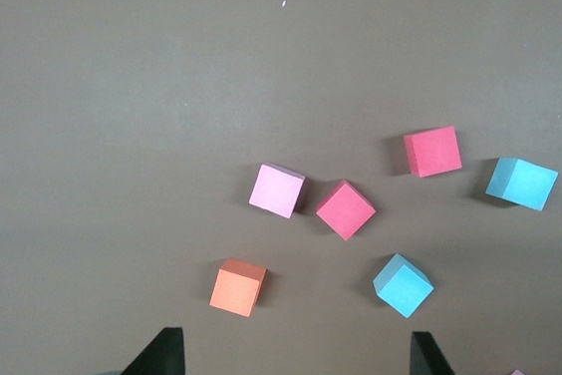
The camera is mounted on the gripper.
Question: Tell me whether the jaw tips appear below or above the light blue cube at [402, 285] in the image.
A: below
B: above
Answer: A: below

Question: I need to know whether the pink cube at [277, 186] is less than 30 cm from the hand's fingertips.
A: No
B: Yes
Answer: A: No

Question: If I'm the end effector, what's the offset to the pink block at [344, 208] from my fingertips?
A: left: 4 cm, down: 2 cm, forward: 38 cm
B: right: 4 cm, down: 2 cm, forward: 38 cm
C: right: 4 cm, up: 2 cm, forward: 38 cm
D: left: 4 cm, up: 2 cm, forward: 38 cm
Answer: C: right: 4 cm, up: 2 cm, forward: 38 cm

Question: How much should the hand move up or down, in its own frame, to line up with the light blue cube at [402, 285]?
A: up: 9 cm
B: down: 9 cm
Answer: B: down: 9 cm

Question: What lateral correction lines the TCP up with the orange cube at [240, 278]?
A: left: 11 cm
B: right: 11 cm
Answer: A: left: 11 cm

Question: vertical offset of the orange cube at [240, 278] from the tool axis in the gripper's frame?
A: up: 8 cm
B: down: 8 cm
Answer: B: down: 8 cm

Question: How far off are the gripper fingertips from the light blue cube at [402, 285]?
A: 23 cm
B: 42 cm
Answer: B: 42 cm

